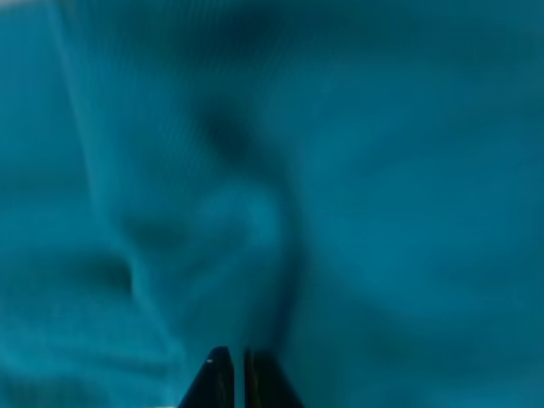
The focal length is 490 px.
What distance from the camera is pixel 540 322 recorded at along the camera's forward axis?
6.56 inches

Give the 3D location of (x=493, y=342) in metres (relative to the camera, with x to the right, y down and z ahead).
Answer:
(0.075, 0.047, 0.172)

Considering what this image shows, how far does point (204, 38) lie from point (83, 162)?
0.073 m

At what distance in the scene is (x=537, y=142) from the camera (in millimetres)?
153

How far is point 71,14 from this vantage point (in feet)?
0.610

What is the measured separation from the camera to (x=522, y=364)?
17.1cm

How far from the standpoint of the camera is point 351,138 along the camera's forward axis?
0.168 m

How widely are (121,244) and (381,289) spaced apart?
0.347ft

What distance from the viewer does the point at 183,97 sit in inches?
7.13

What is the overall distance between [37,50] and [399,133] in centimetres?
14.9

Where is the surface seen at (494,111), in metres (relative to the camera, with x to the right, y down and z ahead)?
(0.069, -0.029, 0.153)

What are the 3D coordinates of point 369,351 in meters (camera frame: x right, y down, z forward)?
(0.036, 0.054, 0.185)

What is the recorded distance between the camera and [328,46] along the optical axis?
163 mm

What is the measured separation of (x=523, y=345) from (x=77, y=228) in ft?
0.580

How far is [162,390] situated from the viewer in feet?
0.706

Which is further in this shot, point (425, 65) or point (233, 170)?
point (233, 170)

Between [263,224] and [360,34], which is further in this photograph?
[263,224]

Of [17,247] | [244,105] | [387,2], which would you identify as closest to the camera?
[387,2]

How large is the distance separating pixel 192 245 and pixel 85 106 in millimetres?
71

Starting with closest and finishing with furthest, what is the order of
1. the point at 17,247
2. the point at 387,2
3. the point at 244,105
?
the point at 387,2, the point at 244,105, the point at 17,247

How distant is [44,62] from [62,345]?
12.7 centimetres

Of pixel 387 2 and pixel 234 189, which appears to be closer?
pixel 387 2

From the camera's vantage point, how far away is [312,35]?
0.164 meters
